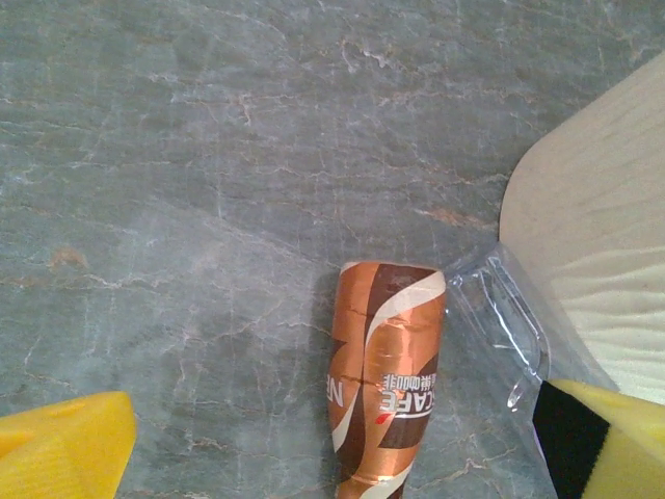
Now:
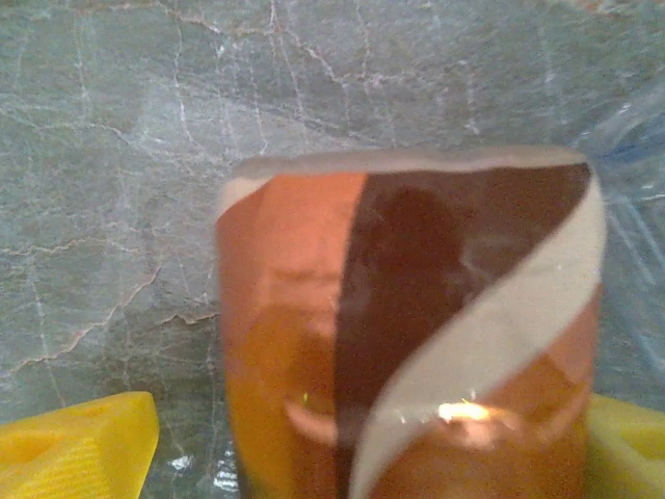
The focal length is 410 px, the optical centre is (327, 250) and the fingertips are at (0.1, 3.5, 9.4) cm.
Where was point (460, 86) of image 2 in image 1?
[401, 245]
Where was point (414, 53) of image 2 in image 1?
[385, 231]
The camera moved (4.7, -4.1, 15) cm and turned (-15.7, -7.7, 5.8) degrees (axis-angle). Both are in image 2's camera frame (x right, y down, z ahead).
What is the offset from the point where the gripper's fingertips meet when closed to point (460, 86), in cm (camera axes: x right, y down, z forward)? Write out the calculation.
In image 1: (401, 245)
Lens distortion: small
Corrected for the turn = (401, 245) rotated by (15.7, 7.7, -5.8) degrees = (458, 116)
Shift in y = 116 - 86 = 30 px
Pixels from centre = 116 - 250 = -134 px
Depth = (focal length · move down - pixels from centre · move ahead) / shift = (410 · (-4.1) - (-134) · 15) / 30 = (-1681 - (-2010)) / 30 = 329 / 30 = 11.0 cm
Right of the camera = (x - centre x) · depth / focal length = (460 - 327) · 11.0 / 410 = 3.6 cm
Down from the camera = (y - centre y) · depth / focal length = (86 - 250) · 11.0 / 410 = -4.4 cm
From the fingertips = (right, down, depth) - fingertips = (3.6, -4.4, 11.0) - (0.1, 3.5, 9.4) = (3.5, -7.9, 1.6) cm
Between the fingers? no
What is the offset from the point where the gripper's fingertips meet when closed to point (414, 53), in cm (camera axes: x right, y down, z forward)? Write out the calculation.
In image 1: (385, 231)
Lens distortion: small
Corrected for the turn = (385, 231) rotated by (15.7, 7.7, -5.8) degrees = (439, 102)
Shift in y = 102 - 53 = 49 px
Pixels from centre = 102 - 250 = -148 px
Depth = (focal length · move down - pixels from centre · move ahead) / shift = (410 · (-4.1) - (-148) · 15) / 49 = (-1681 - (-2220)) / 49 = 539 / 49 = 11.0 cm
Right of the camera = (x - centre x) · depth / focal length = (414 - 327) · 11.0 / 410 = 2.3 cm
Down from the camera = (y - centre y) · depth / focal length = (53 - 250) · 11.0 / 410 = -5.3 cm
From the fingertips = (right, down, depth) - fingertips = (2.3, -5.3, 11.0) - (0.1, 3.5, 9.4) = (2.2, -8.8, 1.6) cm
Between the fingers? no
